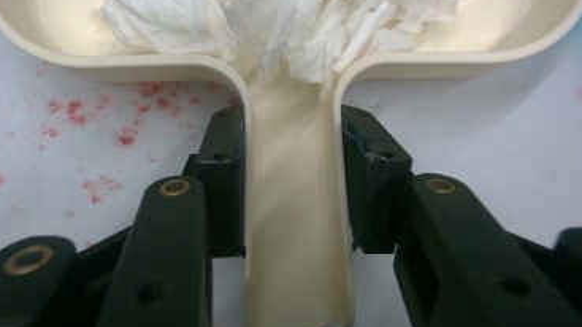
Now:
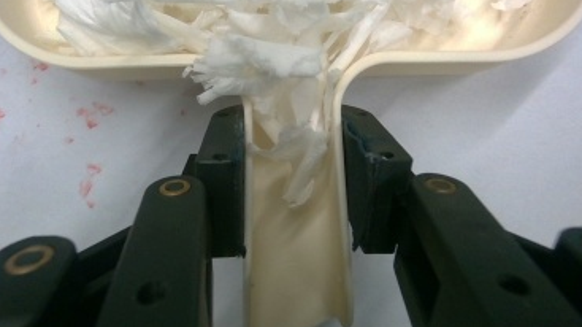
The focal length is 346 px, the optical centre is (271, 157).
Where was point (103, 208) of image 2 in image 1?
hidden
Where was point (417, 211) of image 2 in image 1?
on the gripper
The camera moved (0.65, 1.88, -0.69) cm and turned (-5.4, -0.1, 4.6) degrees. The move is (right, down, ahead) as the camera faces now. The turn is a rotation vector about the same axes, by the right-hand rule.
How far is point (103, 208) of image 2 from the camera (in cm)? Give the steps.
Same point in image 1: hidden, so can't triangulate
Depth ≈ 11.8 cm
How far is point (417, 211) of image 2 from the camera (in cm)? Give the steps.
Same point in image 1: it moves with the camera, so can't triangulate
Depth ≈ 6.1 cm
